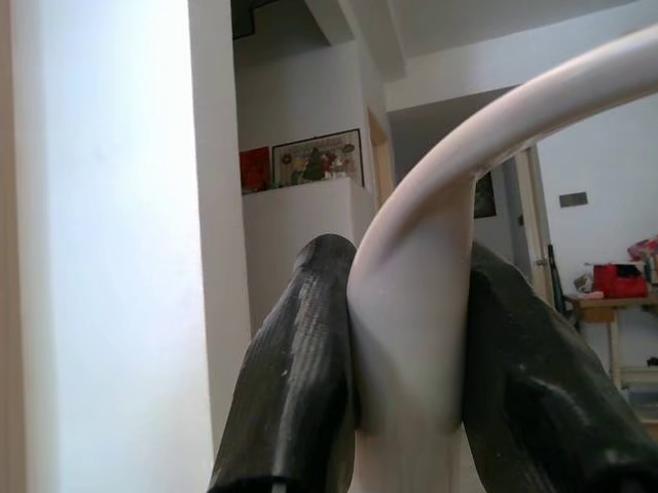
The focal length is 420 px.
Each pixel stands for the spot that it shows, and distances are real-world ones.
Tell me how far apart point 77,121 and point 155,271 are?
0.366 metres

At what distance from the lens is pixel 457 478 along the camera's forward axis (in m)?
0.074

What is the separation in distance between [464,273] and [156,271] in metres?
0.764

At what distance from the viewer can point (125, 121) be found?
0.790 m

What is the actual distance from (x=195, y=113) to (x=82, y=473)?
73.1 cm

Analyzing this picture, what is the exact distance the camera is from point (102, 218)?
0.800 m

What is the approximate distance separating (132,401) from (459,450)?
834 mm

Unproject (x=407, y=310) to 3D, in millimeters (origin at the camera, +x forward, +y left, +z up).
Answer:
(64, -12, -11)

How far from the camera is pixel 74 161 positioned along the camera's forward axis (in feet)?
2.718

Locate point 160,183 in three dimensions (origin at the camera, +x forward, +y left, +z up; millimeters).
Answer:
(762, 317, 108)

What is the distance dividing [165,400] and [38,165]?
0.561 m

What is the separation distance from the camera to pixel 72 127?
0.834 metres

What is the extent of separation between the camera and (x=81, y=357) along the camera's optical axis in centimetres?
80.1

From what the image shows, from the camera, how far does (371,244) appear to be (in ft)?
0.209

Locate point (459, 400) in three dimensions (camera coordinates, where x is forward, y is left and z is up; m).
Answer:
(0.071, -0.022, -0.027)

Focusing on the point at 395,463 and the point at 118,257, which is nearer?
the point at 395,463

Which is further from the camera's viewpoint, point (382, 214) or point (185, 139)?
point (185, 139)

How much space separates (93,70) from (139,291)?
0.458 meters

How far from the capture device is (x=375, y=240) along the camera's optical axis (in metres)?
0.063

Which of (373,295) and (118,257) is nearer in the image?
(373,295)

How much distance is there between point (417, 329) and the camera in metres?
0.065
